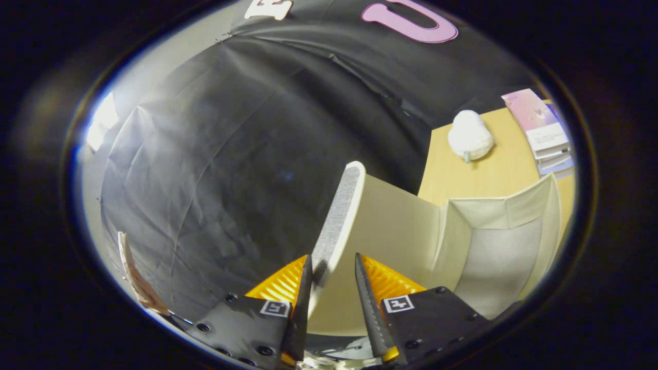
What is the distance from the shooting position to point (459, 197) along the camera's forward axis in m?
0.38

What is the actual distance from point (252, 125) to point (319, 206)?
0.41m

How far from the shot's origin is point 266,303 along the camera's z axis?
0.06 meters

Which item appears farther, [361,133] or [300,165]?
[361,133]

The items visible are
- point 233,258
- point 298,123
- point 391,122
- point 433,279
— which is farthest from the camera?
point 391,122

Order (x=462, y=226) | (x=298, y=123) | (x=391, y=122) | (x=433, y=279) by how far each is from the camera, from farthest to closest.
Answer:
(x=391, y=122) > (x=298, y=123) > (x=462, y=226) > (x=433, y=279)

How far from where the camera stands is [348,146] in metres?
0.59

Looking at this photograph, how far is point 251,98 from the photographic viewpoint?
50.3cm

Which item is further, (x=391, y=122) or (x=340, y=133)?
(x=391, y=122)

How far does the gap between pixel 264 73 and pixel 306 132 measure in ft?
1.33

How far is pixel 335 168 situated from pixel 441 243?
0.44 meters

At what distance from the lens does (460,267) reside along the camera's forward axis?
232 millimetres

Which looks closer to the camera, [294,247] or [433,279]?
[433,279]

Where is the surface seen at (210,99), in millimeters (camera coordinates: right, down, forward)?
(-509, -436, 450)

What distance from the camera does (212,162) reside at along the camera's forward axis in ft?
1.50

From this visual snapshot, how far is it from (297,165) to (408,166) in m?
0.48

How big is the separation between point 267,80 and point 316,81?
21.6cm

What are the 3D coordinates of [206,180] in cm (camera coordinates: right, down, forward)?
(-41.9, -4.2, 44.4)

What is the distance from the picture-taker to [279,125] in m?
0.53

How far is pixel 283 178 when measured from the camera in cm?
52.8

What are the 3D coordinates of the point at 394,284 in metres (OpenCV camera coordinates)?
(0.038, 0.067, 0.086)

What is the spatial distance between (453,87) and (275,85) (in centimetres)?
74.5

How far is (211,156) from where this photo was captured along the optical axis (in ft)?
1.49
